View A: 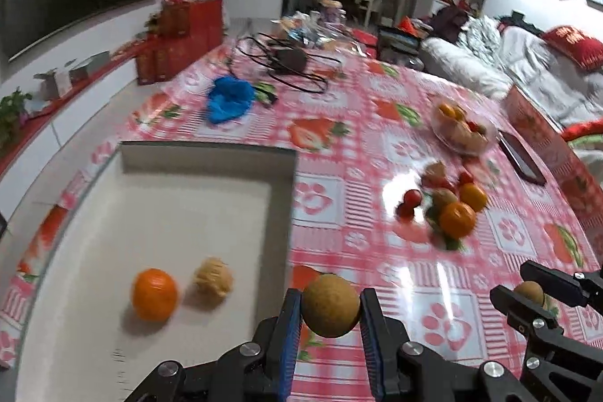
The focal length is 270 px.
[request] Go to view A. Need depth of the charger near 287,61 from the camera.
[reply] 448 mm
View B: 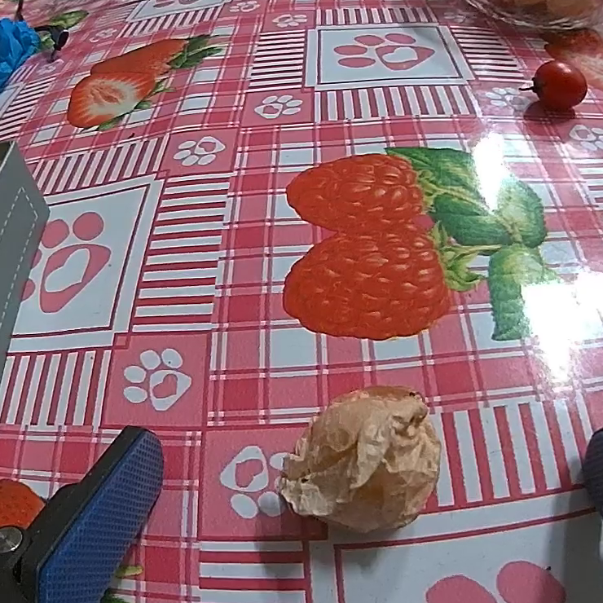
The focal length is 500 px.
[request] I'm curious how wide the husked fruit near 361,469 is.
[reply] 28 mm
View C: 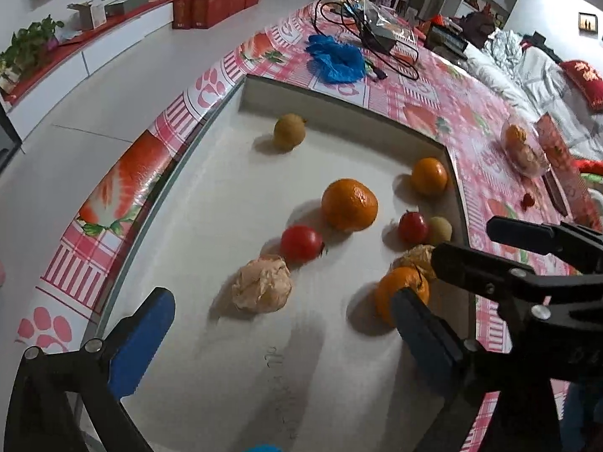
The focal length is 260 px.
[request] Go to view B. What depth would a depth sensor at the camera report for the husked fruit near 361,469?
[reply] 84 mm
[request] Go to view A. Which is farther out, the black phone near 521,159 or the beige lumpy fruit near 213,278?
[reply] the black phone
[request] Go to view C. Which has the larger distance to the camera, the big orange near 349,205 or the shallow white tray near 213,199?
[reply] the shallow white tray
